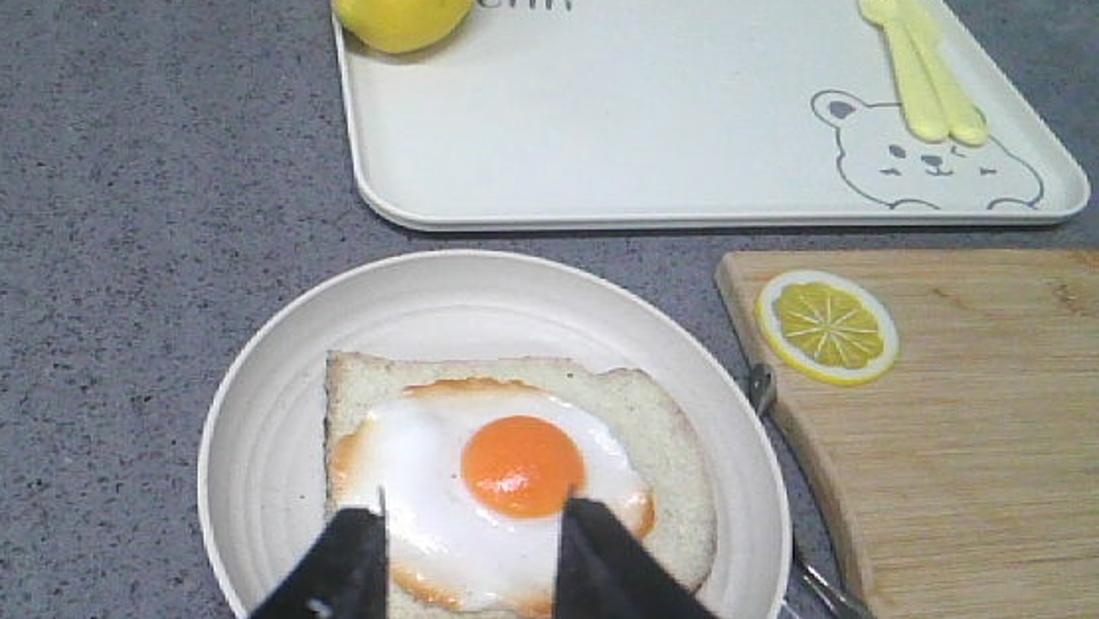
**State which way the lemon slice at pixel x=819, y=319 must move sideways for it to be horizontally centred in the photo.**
left

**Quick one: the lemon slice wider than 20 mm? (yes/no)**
yes

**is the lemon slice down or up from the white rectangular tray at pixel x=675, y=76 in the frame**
down

